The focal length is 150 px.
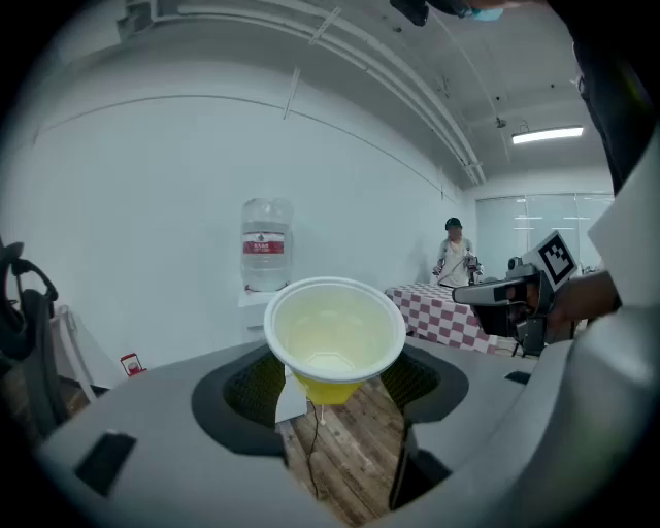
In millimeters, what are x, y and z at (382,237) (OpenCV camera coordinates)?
(457, -238, 1348)

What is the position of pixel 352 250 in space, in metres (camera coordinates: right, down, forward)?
(0.162, -0.108, 1.185)

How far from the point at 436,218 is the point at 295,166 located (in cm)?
204.2

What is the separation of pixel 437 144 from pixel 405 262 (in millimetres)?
2436

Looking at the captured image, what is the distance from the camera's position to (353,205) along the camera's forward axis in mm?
1159

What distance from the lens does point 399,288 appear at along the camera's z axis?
1.354 m

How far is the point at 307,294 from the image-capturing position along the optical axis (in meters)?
0.091

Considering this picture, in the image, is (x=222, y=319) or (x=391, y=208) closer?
(x=222, y=319)

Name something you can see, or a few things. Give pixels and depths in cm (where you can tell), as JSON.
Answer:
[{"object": "empty cup", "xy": [335, 333]}, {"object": "dispenser", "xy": [265, 293], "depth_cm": 71.6}, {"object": "person", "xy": [454, 256]}]

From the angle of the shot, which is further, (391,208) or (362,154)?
(391,208)

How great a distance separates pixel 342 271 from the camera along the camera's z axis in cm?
115.3

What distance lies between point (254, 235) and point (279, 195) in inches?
14.94

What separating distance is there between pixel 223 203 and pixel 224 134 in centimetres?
44.4

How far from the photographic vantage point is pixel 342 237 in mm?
1133

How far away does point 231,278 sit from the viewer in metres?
0.775

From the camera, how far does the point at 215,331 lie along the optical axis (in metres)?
0.732

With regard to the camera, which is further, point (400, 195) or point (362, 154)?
point (400, 195)

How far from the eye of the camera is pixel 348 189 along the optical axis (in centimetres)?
112.5
